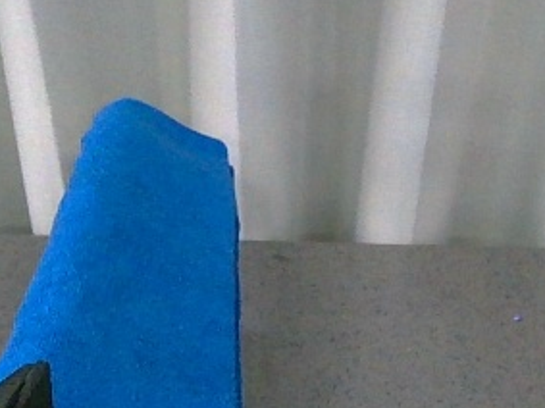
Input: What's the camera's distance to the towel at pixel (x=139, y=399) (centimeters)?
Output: 29.4 cm.
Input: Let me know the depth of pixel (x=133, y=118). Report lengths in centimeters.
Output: 46.0 cm.
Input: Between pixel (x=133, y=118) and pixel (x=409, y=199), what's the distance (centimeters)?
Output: 28.1 cm.
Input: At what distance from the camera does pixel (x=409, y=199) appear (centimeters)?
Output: 65.3 cm.
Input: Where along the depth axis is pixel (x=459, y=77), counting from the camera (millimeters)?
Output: 607 mm.
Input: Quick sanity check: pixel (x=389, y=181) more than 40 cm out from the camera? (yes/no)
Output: Yes.
